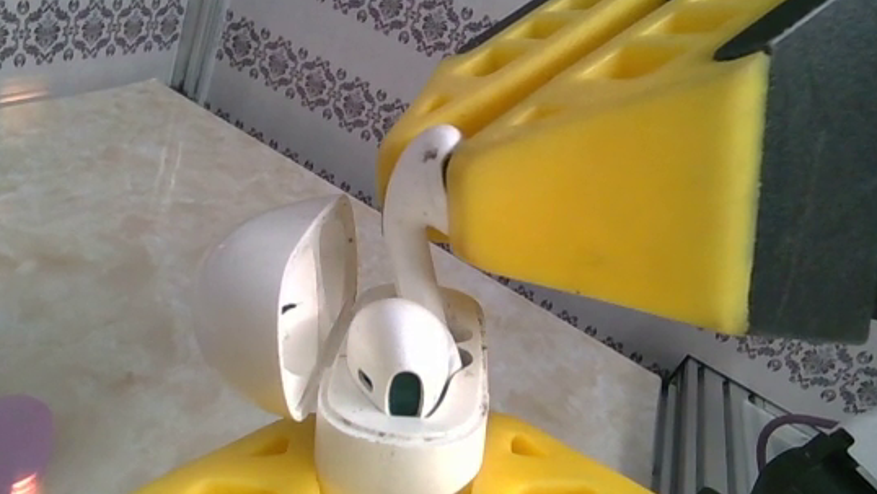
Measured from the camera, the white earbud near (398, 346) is 0.07 meters away.
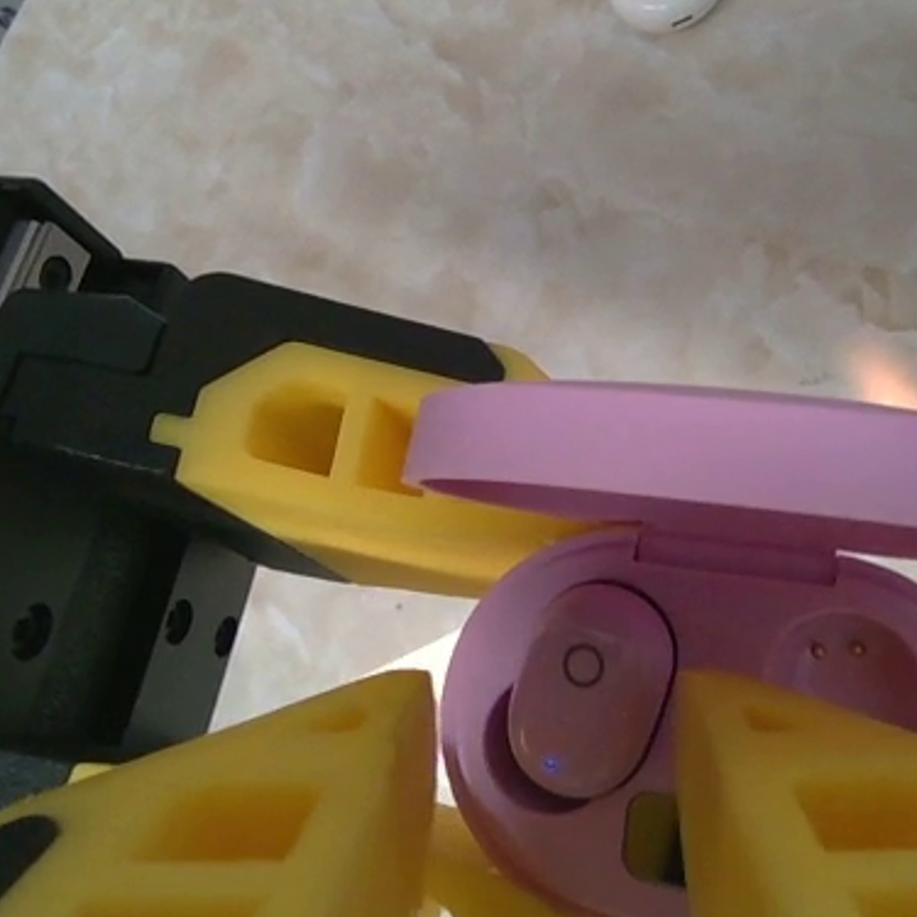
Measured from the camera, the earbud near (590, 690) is 0.10 meters away.
